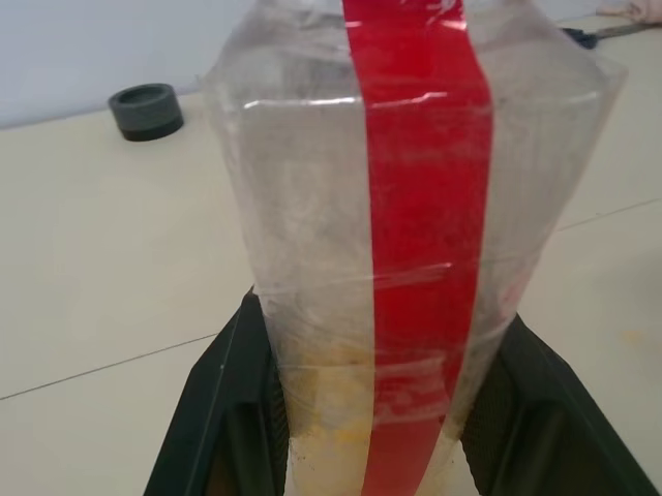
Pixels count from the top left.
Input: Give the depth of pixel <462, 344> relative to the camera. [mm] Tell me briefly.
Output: Pixel <462, 344> is at a depth of 61 mm.
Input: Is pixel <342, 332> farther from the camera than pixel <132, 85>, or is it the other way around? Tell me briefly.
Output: Between pixel <342, 332> and pixel <132, 85>, the object deeper in the scene is pixel <132, 85>.
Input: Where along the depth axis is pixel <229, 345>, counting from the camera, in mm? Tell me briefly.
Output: Pixel <229, 345> sits 65 mm from the camera.
